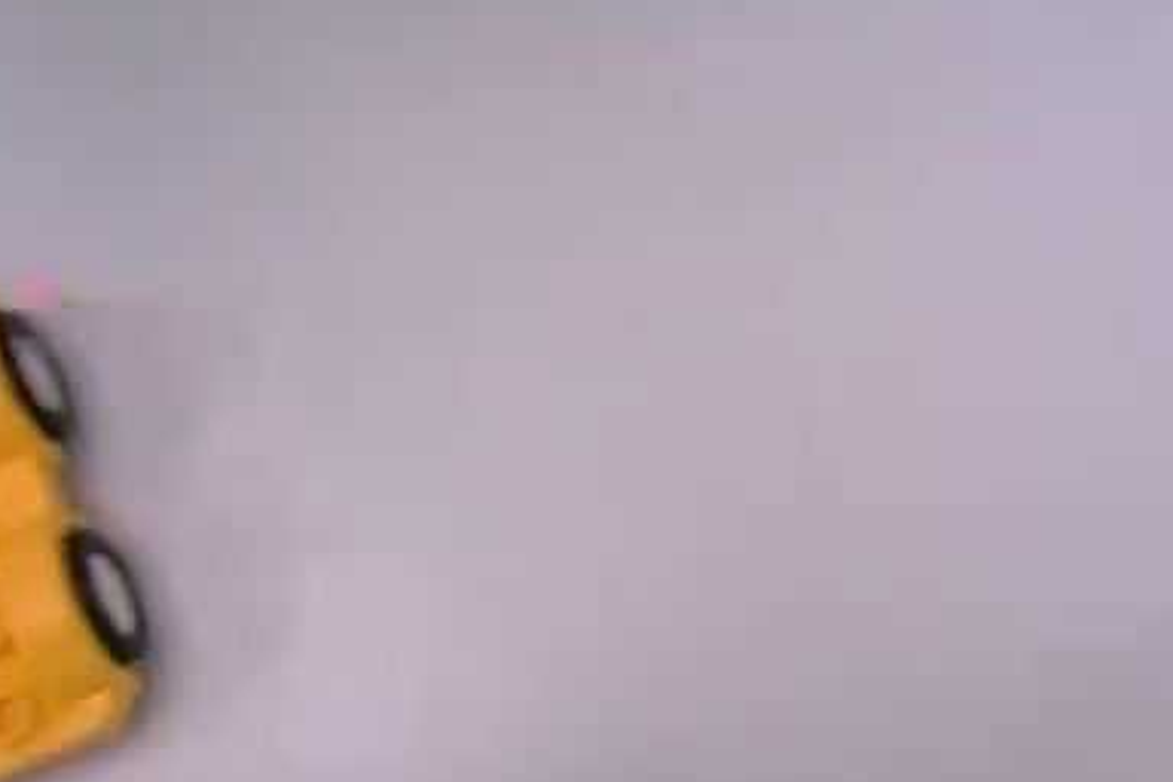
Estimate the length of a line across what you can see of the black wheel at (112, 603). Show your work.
Actual span ≈ 2.7 cm
Edge pixels: (74, 528), (140, 659)
Span in pixels = √((140 − 74)² + (659 − 528)²) = 147 px
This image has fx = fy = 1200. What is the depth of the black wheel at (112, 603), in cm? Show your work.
Distance from the camera = focal length × actual span ÷ span in pixels = 1200 × 2.7 ÷ 147 = 22.0 cm
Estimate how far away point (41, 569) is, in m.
0.210
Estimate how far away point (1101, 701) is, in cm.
22.5
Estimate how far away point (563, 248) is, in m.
0.253
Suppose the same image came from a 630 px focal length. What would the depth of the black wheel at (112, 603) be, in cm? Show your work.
Distance from the camera = focal length × actual span ÷ span in pixels = 630 × 2.7 ÷ 147 = 11.6 cm
